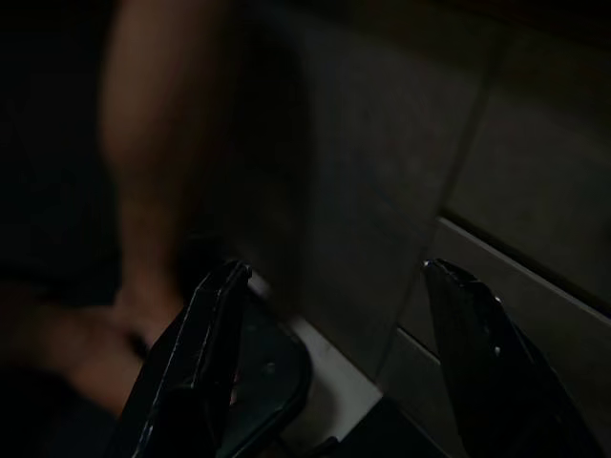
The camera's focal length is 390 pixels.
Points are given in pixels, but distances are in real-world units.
[INFO] dist the point at (192, 73) to the point at (147, 192): 12.0cm
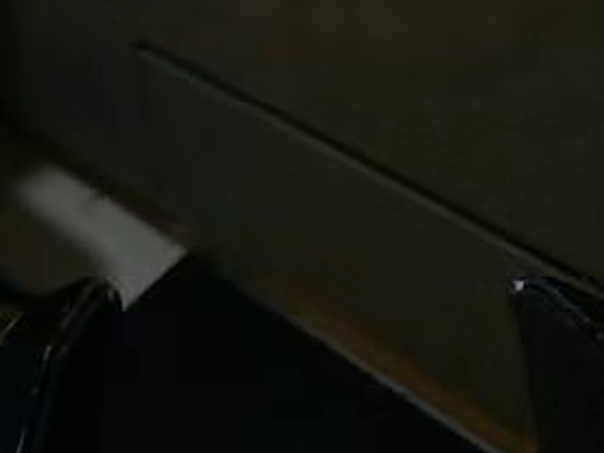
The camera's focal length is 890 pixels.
[INFO] dist the point at (164, 90) to the point at (574, 312): 77.7cm
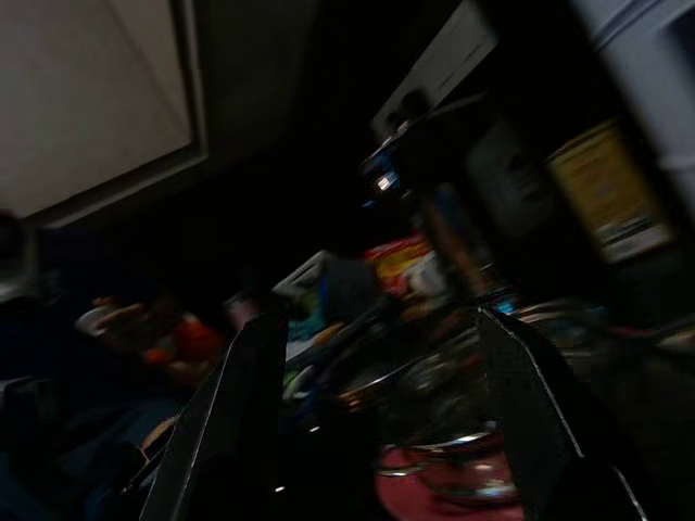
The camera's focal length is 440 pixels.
[INFO] dist the point at (517, 351) to the point at (521, 296): 41.7cm
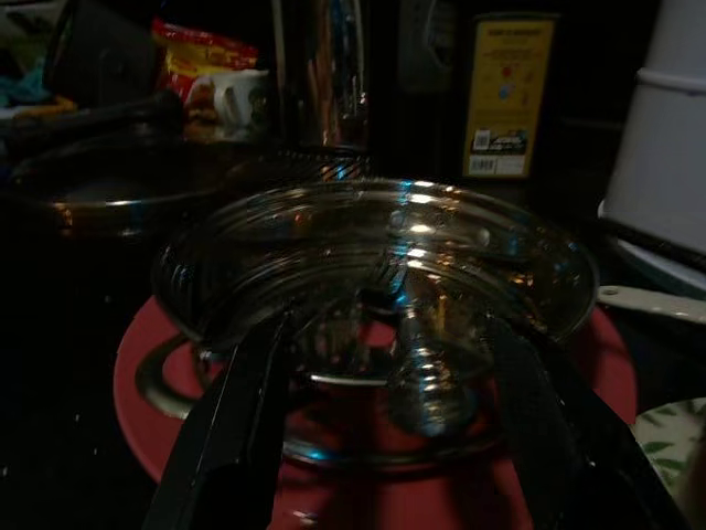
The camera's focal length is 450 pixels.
[INFO] dist the point at (631, 197) to the point at (557, 412): 26.0cm
